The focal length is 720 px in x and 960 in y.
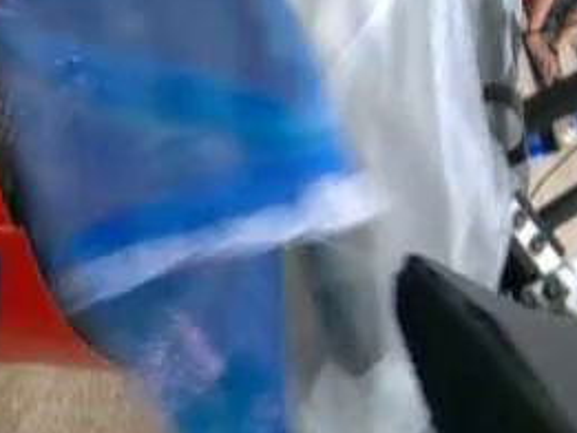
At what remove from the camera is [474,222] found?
15.8 cm

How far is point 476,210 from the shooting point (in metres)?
0.16

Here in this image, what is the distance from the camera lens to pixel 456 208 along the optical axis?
155 mm

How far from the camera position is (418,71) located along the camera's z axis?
6.09 inches

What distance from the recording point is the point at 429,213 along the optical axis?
155mm
